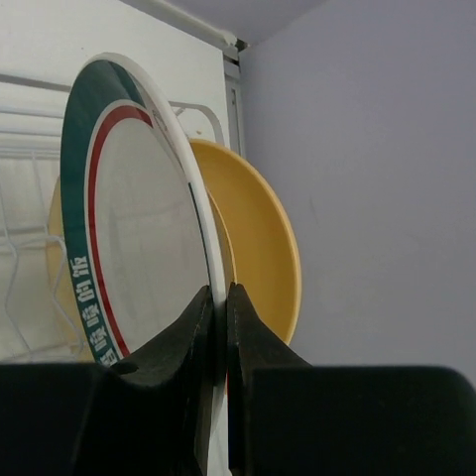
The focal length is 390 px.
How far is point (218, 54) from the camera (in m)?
0.540
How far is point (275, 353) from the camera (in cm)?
8.2
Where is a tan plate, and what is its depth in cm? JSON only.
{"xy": [253, 213], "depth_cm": 26.7}
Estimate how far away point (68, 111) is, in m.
0.226
